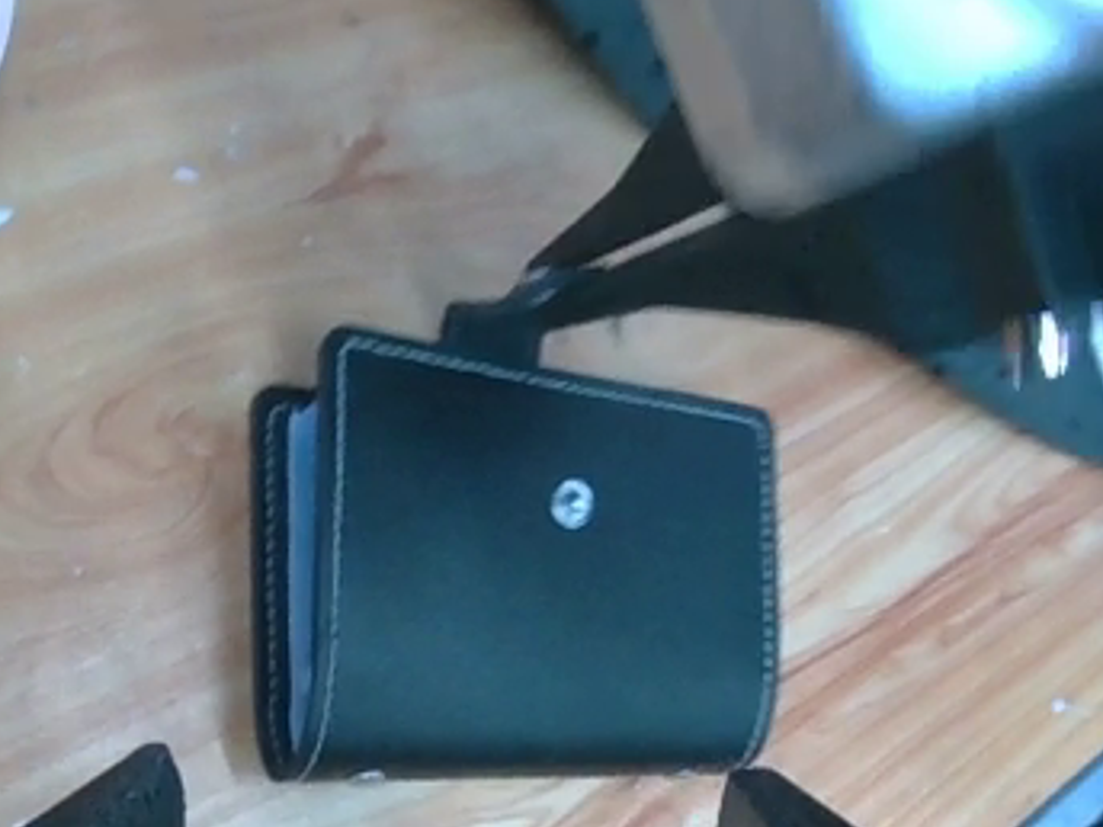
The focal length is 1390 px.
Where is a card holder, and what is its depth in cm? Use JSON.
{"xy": [517, 514], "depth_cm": 25.3}
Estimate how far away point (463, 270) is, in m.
0.28
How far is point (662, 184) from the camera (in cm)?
20.8
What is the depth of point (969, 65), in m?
0.09
